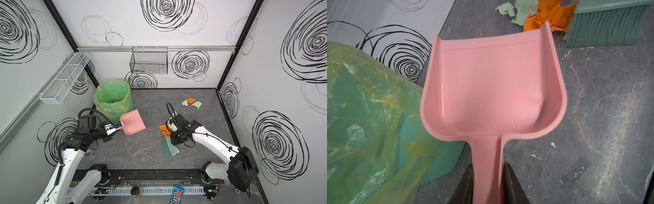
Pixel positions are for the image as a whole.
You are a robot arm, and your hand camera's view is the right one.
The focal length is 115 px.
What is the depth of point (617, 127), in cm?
20.9
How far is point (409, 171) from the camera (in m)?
0.133
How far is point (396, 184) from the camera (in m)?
0.133
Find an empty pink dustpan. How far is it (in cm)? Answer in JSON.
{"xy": [491, 84], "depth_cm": 13.9}
